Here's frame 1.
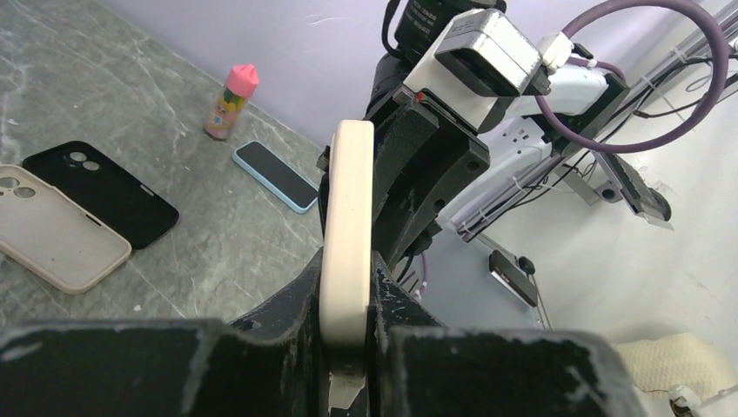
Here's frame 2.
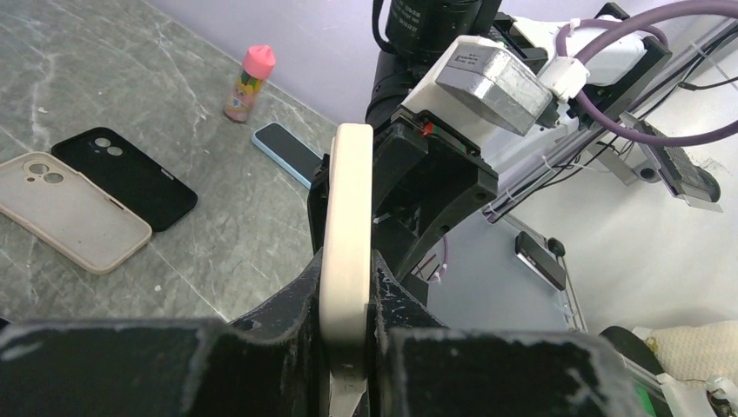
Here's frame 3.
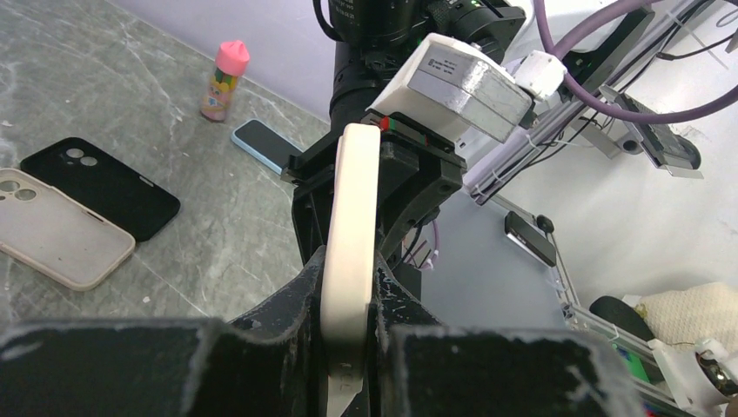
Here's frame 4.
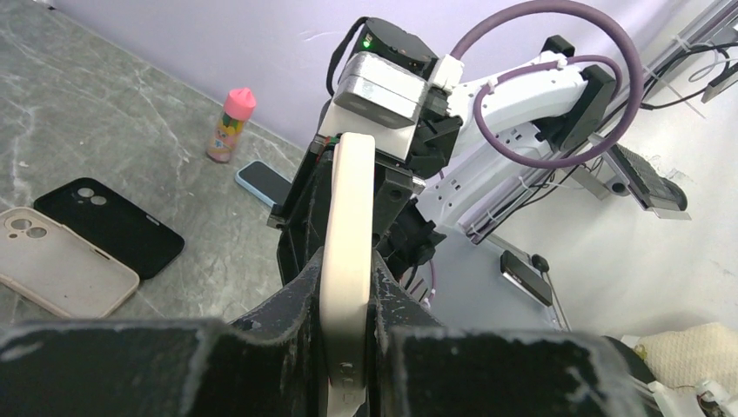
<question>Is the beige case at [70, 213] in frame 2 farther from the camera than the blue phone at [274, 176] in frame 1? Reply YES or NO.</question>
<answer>NO</answer>
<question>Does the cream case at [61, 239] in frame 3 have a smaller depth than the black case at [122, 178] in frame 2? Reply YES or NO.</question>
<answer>YES</answer>
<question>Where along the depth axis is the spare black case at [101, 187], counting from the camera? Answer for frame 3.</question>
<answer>about 43.0 centimeters</answer>
